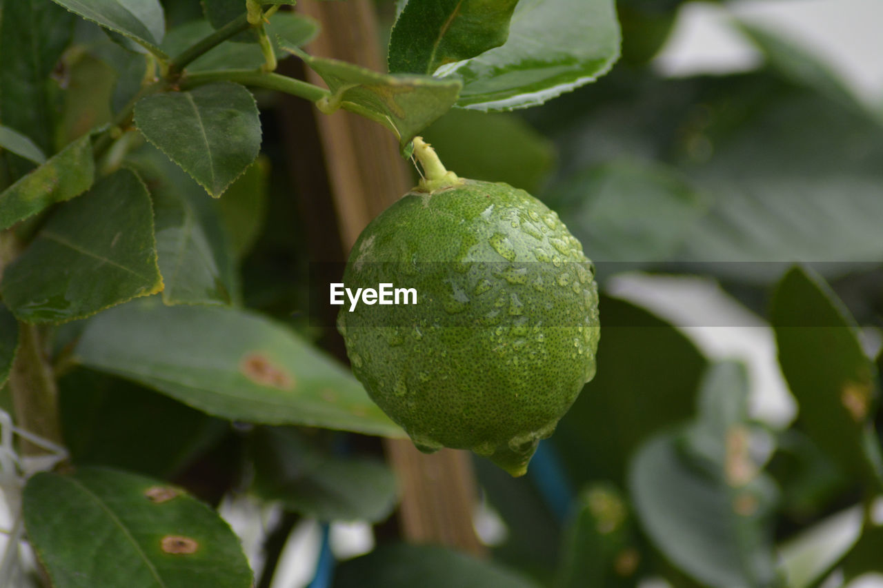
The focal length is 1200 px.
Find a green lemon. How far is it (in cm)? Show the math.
Position in the image: (472, 315)
Opposite edges: (425, 143), (512, 474)
Size in the image = √((512 − 425)² + (474 − 143)²) = 342 px
True size ≈ 7.0 cm
Distance from the camera = focal length × true size / size in the image = 1200 × 7.0 / 342 = 24.6 cm
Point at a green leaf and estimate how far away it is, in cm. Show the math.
Position in the image: (230, 367)
Opposite edges: (87, 327), (403, 433)
Size in the image = √((403 − 87)² + (433 − 327)²) = 333 px
True size ≈ 9.7 cm
Distance from the camera = focal length × true size / size in the image = 1200 × 9.7 / 333 = 35.0 cm
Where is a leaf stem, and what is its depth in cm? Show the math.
Position in the image: (256, 82)
Opposite edges: (182, 77), (330, 93)
Size in the image = √((330 − 182)² + (93 − 77)²) = 149 px
True size ≈ 3.2 cm
Distance from the camera = focal length × true size / size in the image = 1200 × 3.2 / 149 = 25.8 cm
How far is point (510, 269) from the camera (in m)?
0.245
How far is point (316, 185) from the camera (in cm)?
39.3
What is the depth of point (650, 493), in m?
0.501
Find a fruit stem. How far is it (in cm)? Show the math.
Position in the image: (432, 169)
Opposite edges: (414, 137), (445, 187)
Size in the image = √((445 − 414)² + (187 − 137)²) = 59 px
True size ≈ 1.3 cm
Distance from the camera = focal length × true size / size in the image = 1200 × 1.3 / 59 = 26.4 cm
